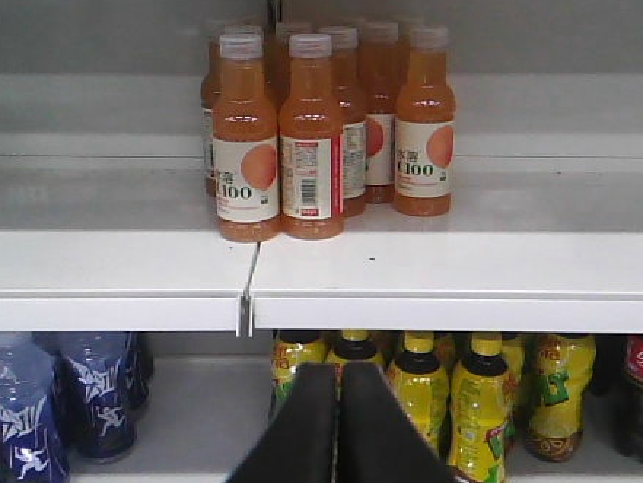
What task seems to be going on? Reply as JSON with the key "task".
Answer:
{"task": "picking or stocking bottles on shelves"}
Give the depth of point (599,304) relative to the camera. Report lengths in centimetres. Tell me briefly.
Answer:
The depth is 62 centimeters.
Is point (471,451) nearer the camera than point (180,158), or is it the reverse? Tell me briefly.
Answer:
I'd say point (471,451).
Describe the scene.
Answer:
Two levels of a white shelving unit hold groups of bottled drinks. Orange bottles with pale labels stand on the upper shelf, while dark blue containers, yellow bottles and a dark item at the right edge are on the lower one. A dark, blurry shape, probably the gripper, juts up from the bottom of the view.
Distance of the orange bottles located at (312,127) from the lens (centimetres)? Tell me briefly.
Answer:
Estimated at 69 centimeters.
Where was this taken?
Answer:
At white shelves stocked with drinks
